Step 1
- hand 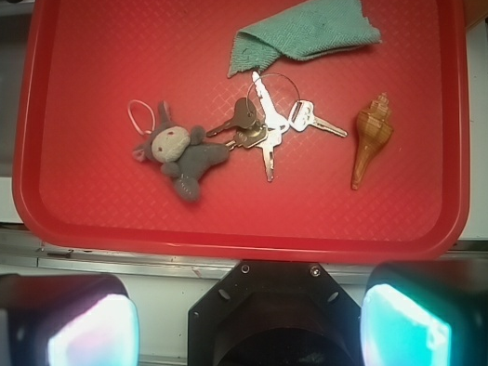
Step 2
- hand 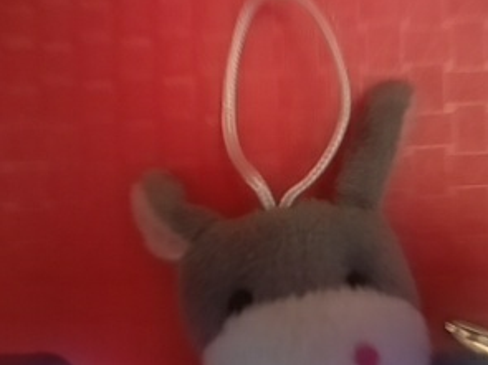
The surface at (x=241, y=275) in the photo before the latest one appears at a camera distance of 267 millimeters.
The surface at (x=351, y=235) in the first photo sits 282 millimeters from the camera.
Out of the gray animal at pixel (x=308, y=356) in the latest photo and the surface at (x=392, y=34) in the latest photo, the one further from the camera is the surface at (x=392, y=34) in the latest photo.
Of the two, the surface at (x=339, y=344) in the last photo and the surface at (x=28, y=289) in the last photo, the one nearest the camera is the surface at (x=339, y=344) in the last photo.
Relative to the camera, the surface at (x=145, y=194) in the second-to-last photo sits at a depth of 284 millimeters.
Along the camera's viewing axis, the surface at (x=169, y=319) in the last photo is 118 millimeters out.
